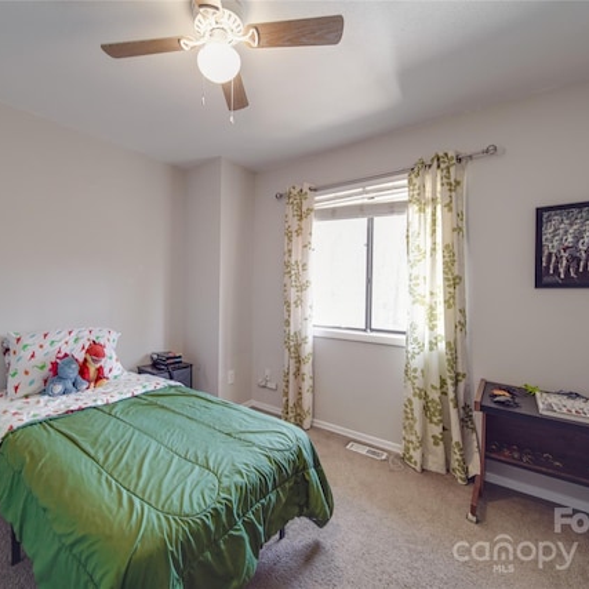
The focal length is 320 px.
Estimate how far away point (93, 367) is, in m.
2.29
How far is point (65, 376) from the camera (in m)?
2.13
